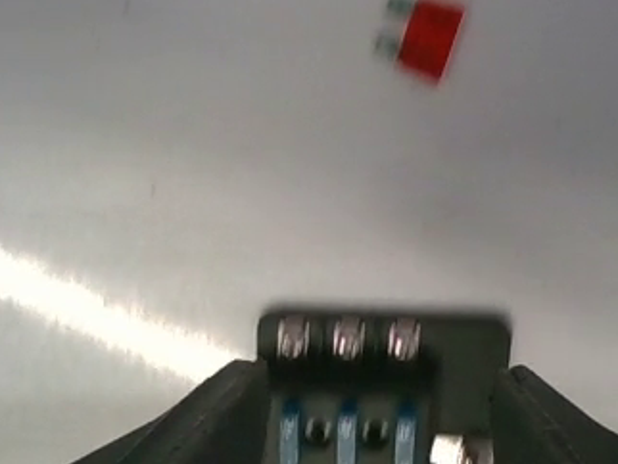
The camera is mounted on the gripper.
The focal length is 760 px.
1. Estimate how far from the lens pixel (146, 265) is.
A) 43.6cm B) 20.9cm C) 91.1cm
B
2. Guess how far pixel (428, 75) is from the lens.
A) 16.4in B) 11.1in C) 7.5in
C
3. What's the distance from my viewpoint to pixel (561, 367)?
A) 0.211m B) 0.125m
A
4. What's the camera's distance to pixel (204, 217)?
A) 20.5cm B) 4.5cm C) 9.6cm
A
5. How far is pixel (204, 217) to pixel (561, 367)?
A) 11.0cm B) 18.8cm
A
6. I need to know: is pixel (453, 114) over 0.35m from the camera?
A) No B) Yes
A
